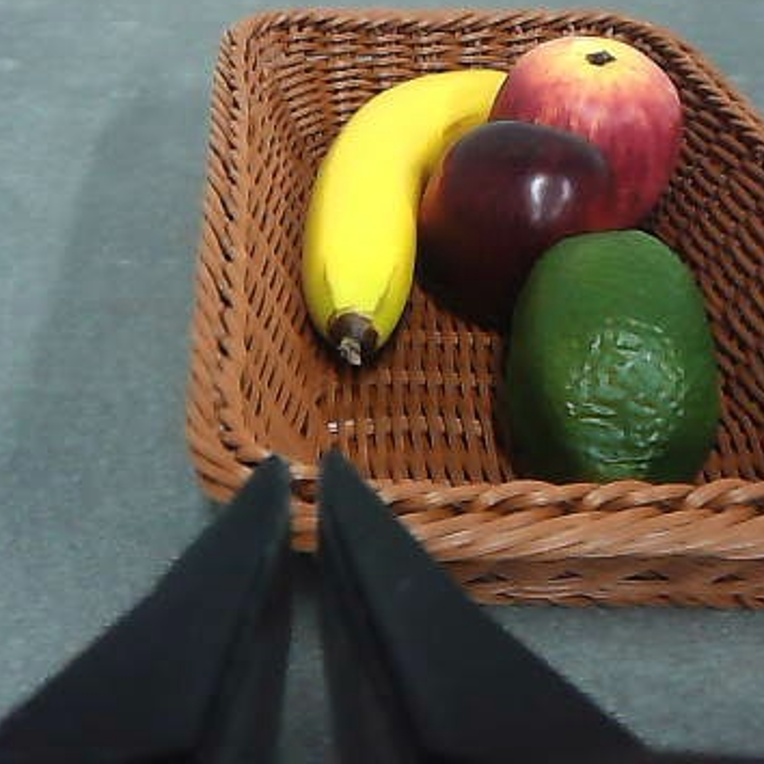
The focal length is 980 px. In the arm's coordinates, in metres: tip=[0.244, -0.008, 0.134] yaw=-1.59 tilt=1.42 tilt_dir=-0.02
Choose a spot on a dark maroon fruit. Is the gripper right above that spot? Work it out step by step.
Dark maroon fruit: pixel (510, 206)
Spot straight below the gripper: below the image
Offset right in the image ≈ 0.065 m
Offset up in the image ≈ 0.182 m
Image right, in the arm's axes = (cos(yaw), sin(yaw)) = (cos(-1.59), sin(-1.59)) = (-0.019, -1.000)
Image up, in the arm's axes = (-sin(yaw), cos(yaw)) = (1.000, -0.019)
Move = offset right · image right + offset up · image up = 0.065 · (-0.019, -1.000) + 0.182 · (1.000, -0.019) = (0.181, -0.068) m
New position = tip + move = (0.244, -0.008) + (0.181, -0.068) = (0.425, -0.076) m
Distance to move = √(0.181² + (-0.068)²) = 0.193 m
Lined up (within 0.02 m)? 0.193 ≥ 0.02, so no
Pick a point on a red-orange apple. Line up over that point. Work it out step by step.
Red-orange apple: pixel (596, 111)
Spot straight below the gripper: below the image
Offset right in the image ≈ 0.101 m
Offset up in the image ≈ 0.226 m
Image right, in the arm's axes = (cos(yaw), sin(yaw)) = (cos(-1.59), sin(-1.59)) = (-0.019, -1.000)
Image up, in the arm's axes = (-sin(yaw), cos(yaw)) = (1.000, -0.019)
Move = offset right · image right + offset up · image up = 0.101 · (-0.019, -1.000) + 0.226 · (1.000, -0.019) = (0.224, -0.105) m
New position = tip + move = (0.244, -0.008) + (0.224, -0.105) = (0.468, -0.113) m
Distance to move = √(0.224² + (-0.105)²) = 0.247 m
Lined up before the move (within 0.02 m)? 0.247 ≥ 0.02, so no
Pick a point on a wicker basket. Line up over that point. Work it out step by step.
Wicker basket: pixel (249, 270)
Spot straight below the gripper: below the image
Offset right in the image ≈ -0.016 m
Offset up in the image ≈ 0.141 m
Image right, in the arm's axes = (cos(yaw), sin(yaw)) = (cos(-1.59), sin(-1.59)) = (-0.019, -1.000)
Image up, in the arm's axes = (-sin(yaw), cos(yaw)) = (1.000, -0.019)
Move = offset right · image right + offset up · image up = -0.016 · (-0.019, -1.000) + 0.141 · (1.000, -0.019) = (0.141, 0.013) m
New position = tip + move = (0.244, -0.008) + (0.141, 0.013) = (0.385, 0.005) m
Distance to move = √(0.141² + 0.013²) = 0.142 m
Lined up before the move (within 0.02 m)? 0.142 ≥ 0.02, so no
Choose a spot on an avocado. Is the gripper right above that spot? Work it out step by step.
Avocado: pixel (611, 359)
Spot straight below the gripper: below the image
Offset right in the image ≈ 0.077 m
Offset up in the image ≈ 0.106 m
Image right, in the arm's axes = (cos(yaw), sin(yaw)) = (cos(-1.59), sin(-1.59)) = (-0.019, -1.000)
Image up, in the arm's axes = (-sin(yaw), cos(yaw)) = (1.000, -0.019)
Move = offset right · image right + offset up · image up = 0.077 · (-0.019, -1.000) + 0.106 · (1.000, -0.019) = (0.105, -0.079) m
New position = tip + move = (0.244, -0.008) + (0.105, -0.079) = (0.349, -0.087) m
Distance to move = √(0.105² + (-0.079)²) = 0.131 m
Lined up (within 0.02 m)? 0.131 ≥ 0.02, so no
